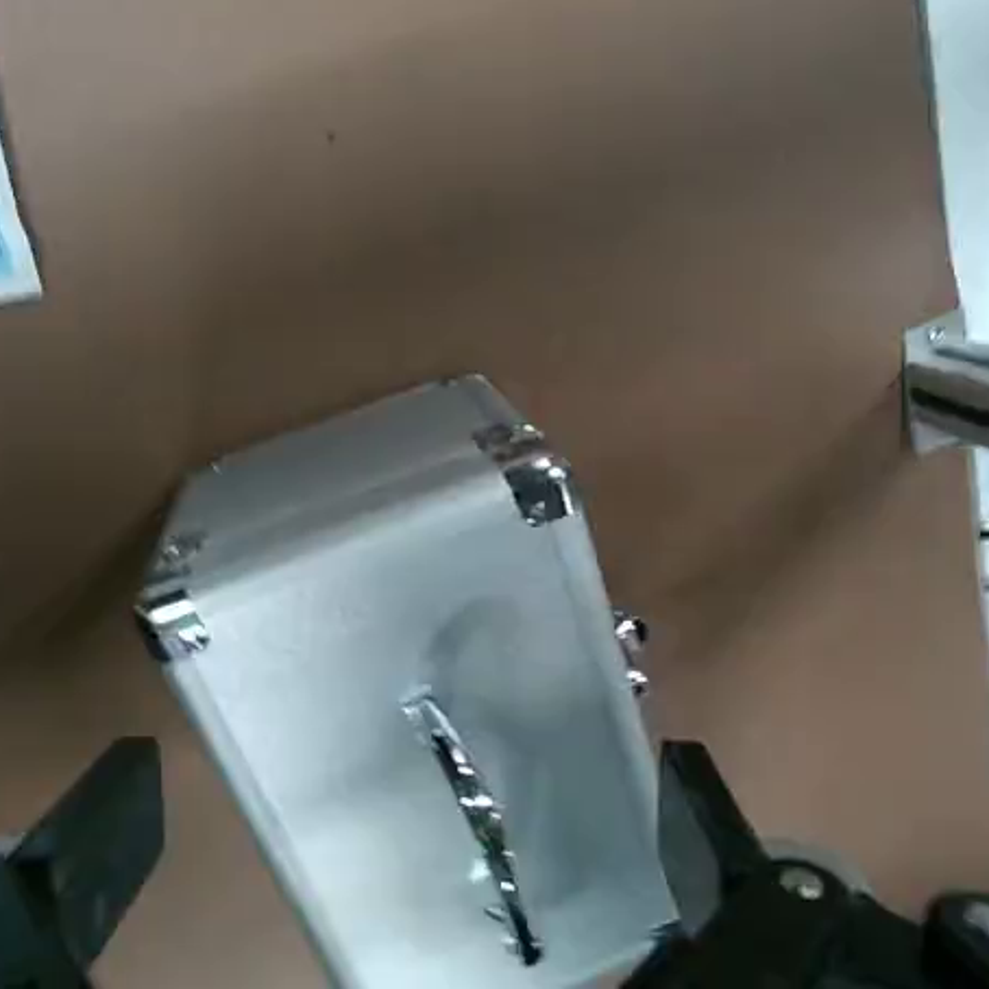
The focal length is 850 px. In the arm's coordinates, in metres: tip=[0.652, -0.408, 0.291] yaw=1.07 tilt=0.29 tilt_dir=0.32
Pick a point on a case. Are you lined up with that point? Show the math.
Case: pixel (412, 661)
Where the gripper would land: (329, 401)
Error right in the image ≈ 0.017 m
Error up in the image ≈ -0.059 m
Image right, in the arm's axes = (cos(yaw), sin(yaw)) = (cos(1.07), sin(1.07)) = (0.480, 0.877)
Image up, in the arm's axes = (-sin(yaw), cos(yaw)) = (-0.877, 0.480)
Move = error right × image right + error up × image up = 0.017 × (0.480, 0.877) + (-0.059) × (-0.877, 0.480) = (0.060, -0.013) m
New position = tip + move = (0.652, -0.408) + (0.060, -0.013) = (0.712, -0.421) m
Distance to move = √(0.060² + (-0.013)²) = 0.061 m
Lined up (within 0.02 m)? 0.061 ≥ 0.02, so no
